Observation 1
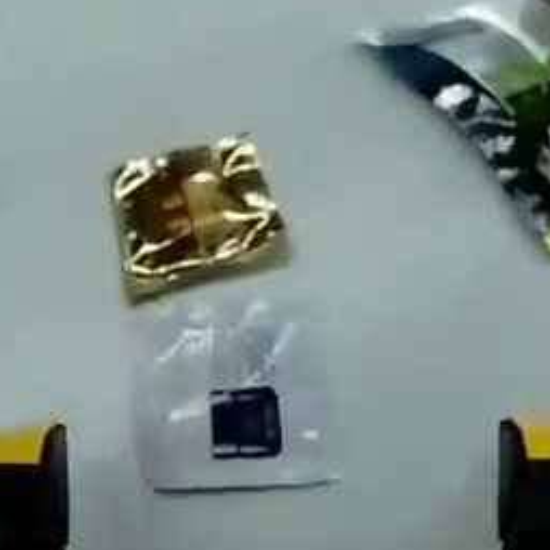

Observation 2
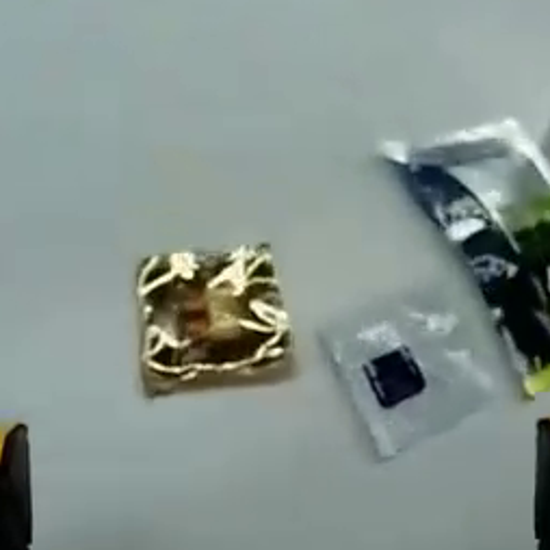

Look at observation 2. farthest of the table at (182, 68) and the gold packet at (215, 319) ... table
